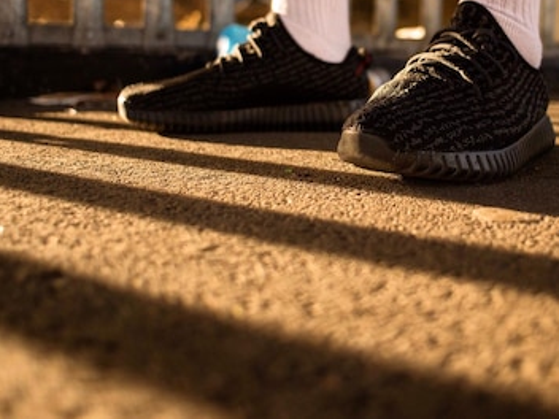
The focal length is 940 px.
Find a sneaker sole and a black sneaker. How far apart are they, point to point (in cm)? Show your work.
Sneaker sole: pixel (245, 118), depth ~ 111.7 cm
Black sneaker: pixel (254, 91), depth ~ 111.1 cm
Difference across the image ~ 3.4 cm
Depth difference = 111.7 - 111.1 = 0.6 cm
Total distance = sqrt(difference across the image**2 + depth difference**2) = sqrt(3.4**2 + 0.6**2) = 3.5 cm
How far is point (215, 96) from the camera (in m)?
1.096
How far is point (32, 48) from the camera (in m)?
1.624
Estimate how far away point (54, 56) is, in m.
1.649
